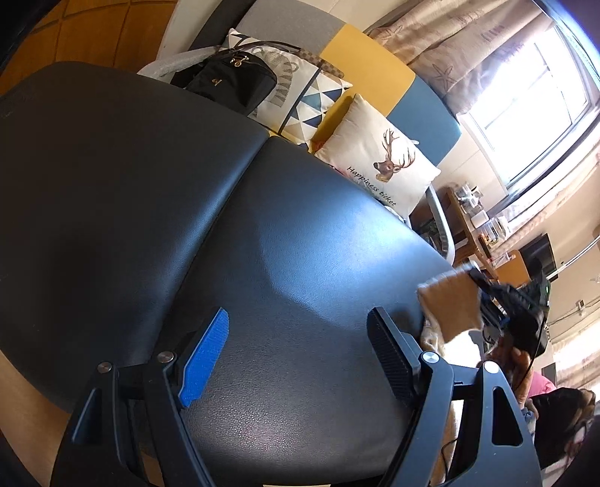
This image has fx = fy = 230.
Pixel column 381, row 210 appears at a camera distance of 51.2 cm.
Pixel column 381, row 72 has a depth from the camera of 67.5 cm.
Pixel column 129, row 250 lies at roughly 19.5 cm from the camera.
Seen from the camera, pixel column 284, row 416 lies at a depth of 19.6 cm.
